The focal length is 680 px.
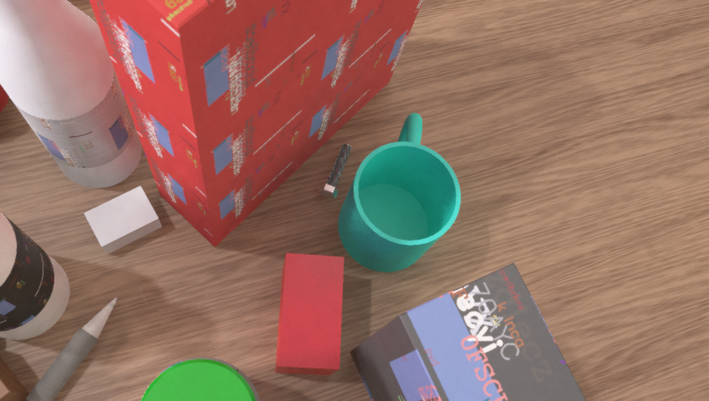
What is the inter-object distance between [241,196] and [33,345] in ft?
0.557

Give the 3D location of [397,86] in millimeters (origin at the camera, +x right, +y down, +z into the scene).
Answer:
(35, -93, 553)

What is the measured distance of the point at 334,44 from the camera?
366 mm

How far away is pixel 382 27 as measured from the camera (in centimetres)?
41.6

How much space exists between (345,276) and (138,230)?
0.149 meters

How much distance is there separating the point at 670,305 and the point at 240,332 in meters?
0.329

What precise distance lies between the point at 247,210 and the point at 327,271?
80mm

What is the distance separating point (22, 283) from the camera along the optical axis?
1.224 ft

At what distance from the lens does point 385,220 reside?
0.510 meters

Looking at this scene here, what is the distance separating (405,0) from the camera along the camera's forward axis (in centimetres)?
41.4

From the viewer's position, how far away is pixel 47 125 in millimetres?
390

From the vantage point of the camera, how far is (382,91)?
1.802 feet

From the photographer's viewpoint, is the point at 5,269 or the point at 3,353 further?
the point at 3,353

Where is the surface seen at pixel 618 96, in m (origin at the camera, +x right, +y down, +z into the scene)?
(0.226, -0.089, 0.582)

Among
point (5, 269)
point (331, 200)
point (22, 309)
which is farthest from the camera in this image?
point (331, 200)

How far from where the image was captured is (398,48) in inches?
19.35

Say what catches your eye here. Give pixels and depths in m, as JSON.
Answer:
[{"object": "bolt", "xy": [335, 173], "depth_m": 0.510}, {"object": "block", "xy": [310, 315], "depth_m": 0.434}, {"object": "mug", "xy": [399, 202], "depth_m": 0.516}]

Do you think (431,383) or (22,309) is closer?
(431,383)
